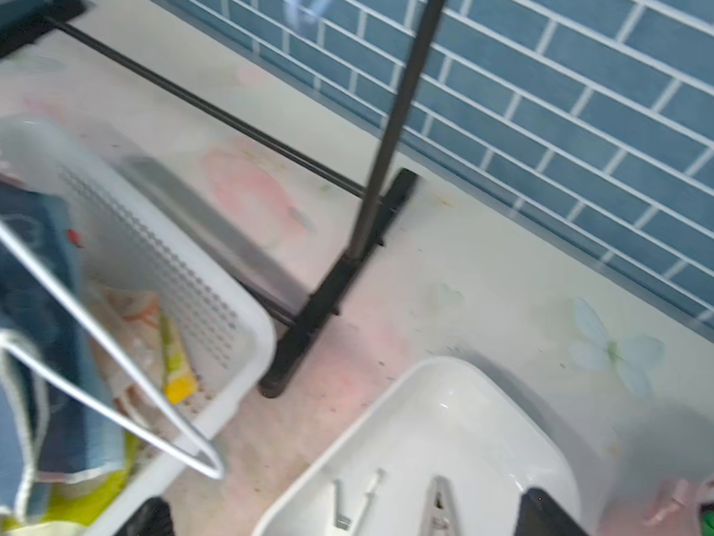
distance left right from fingers to the white clothespin @ (344, 526)? [inches]
right: 0.2 in
Need to know: does aligning with the white tray @ (448, 426) require a leftward move of the jaws?
no
Homework: in the wrist camera image, how far above or below the gripper axis is the white clothespin @ (344, 526)? [inches]
down: 10.6 in
Distance from the jaw tips to the white tray @ (448, 426) along the approach axis? [inches]
10.2 in
how much further does the gripper need to advance to be level with the white clothespin @ (344, 526)
[inches]
7.1 in
